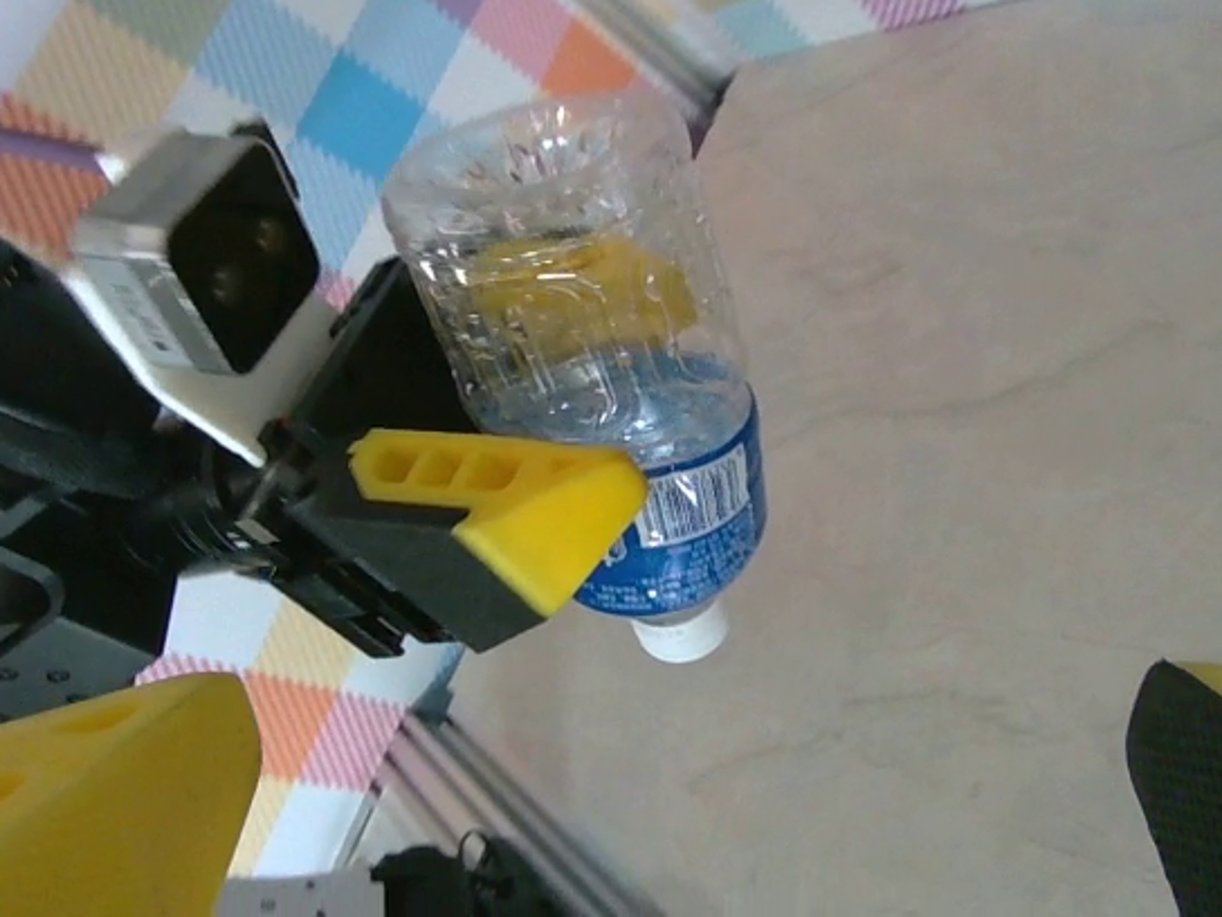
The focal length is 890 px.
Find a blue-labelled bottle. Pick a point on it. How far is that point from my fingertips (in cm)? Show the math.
Where the fingertips would meet: at (693, 713), depth ≈ 9.3 cm
Blue-labelled bottle: at (546, 221), depth ≈ 17.9 cm
Forward = object depth − fingertip depth = 17.9 − 9.3 = 8.6 cm
Right of the fingertips ≈ -2.8 cm
Down from the fingertips ≈ -6.7 cm
Distance = √(forward² + right² + down²) = √(8.6² + (-2.8)² + (-6.7)²) = 11.3 cm
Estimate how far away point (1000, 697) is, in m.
0.464
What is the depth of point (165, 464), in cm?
25.8
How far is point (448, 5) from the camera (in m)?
0.819
